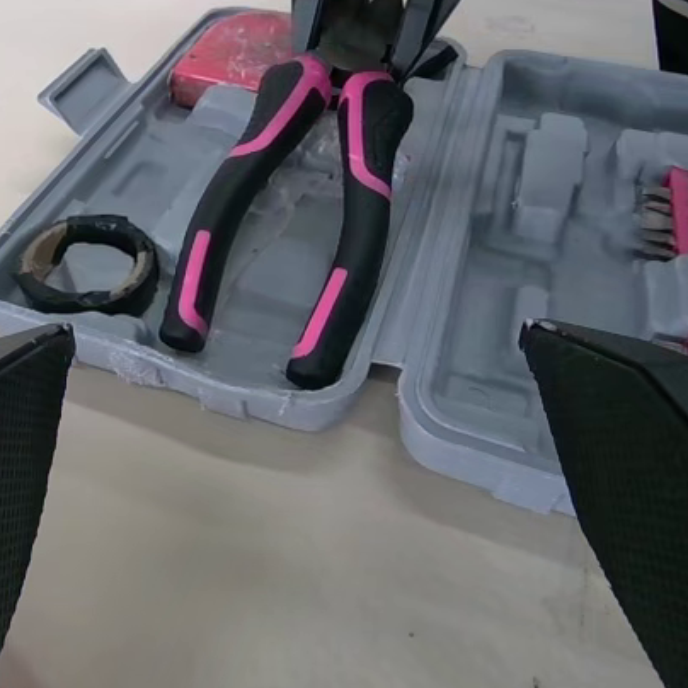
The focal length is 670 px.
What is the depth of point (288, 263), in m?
0.203
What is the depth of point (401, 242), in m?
0.204
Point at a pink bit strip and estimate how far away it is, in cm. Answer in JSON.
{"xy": [315, 74], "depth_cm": 21.2}
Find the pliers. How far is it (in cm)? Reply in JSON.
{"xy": [361, 24], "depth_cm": 22.0}
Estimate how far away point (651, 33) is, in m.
0.314
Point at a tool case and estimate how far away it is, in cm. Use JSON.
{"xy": [528, 152], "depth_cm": 23.3}
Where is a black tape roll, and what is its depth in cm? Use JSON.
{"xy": [101, 229], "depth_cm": 21.1}
